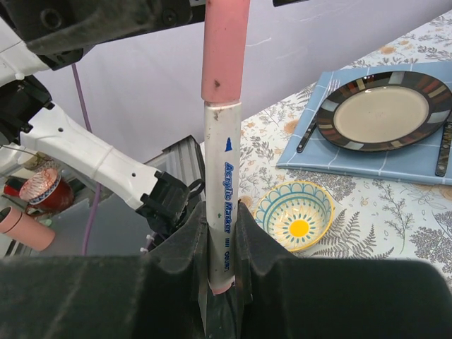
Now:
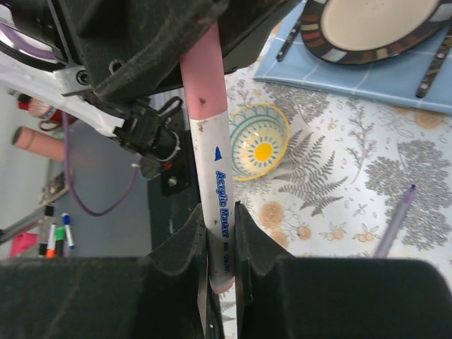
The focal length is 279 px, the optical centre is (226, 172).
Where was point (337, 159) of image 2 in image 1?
[378, 232]
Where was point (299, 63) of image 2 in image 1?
[319, 154]
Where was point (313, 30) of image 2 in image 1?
[329, 128]
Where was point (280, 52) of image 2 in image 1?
[299, 145]
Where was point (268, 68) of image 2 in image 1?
[289, 157]
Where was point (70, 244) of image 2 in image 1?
out of view
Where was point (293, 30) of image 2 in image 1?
[308, 129]
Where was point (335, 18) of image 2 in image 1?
[345, 121]
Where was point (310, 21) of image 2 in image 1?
[325, 122]
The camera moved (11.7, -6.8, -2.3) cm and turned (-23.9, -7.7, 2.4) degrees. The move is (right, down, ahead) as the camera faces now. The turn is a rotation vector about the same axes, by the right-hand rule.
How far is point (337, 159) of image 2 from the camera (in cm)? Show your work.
Match in image 1: (378, 232)
Lens distortion: small
With the camera's turn undone = (378, 232) rotated by (23.9, 7.7, -2.4) degrees = (432, 106)
Disparity in x = 432 − 337 = 95 px
Pixels from centre = 432 − 226 = 206 px
Depth = (focal length × move right − pixels from centre × move ahead) ÷ disparity = (279 × 11.7 − 206 × (-2.3)) ÷ 95 = (3264.3 − (-473.8)) ÷ 95 = 3738.1 ÷ 95 = 39.3 cm
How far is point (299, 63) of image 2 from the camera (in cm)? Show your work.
Match in image 1: (319, 154)
Lens distortion: small
With the camera's turn undone = (319, 154) rotated by (23.9, 7.7, -2.4) degrees = (376, 15)
Disparity in x = 376 − 299 = 77 px
Pixels from centre = 376 − 226 = 150 px
Depth = (focal length × move right − pixels from centre × move ahead) ÷ disparity = (279 × 11.7 − 150 × (-2.3)) ÷ 77 = (3264.3 − (-345)) ÷ 77 = 3609.3 ÷ 77 = 46.9 cm
